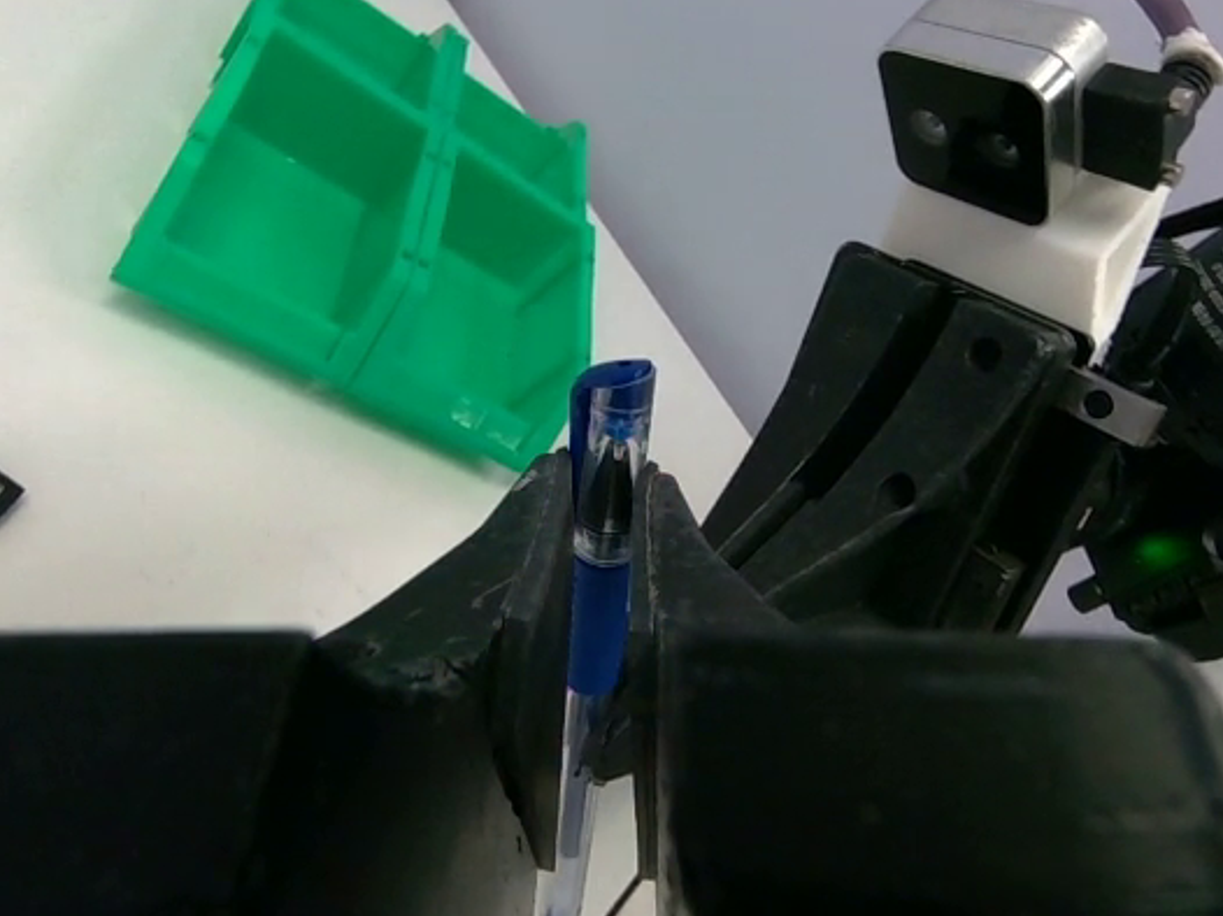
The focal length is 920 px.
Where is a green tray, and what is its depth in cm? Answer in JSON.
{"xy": [359, 215], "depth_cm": 57.9}
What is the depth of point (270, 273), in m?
0.508
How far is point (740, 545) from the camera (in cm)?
19.0
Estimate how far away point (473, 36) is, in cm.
88.9
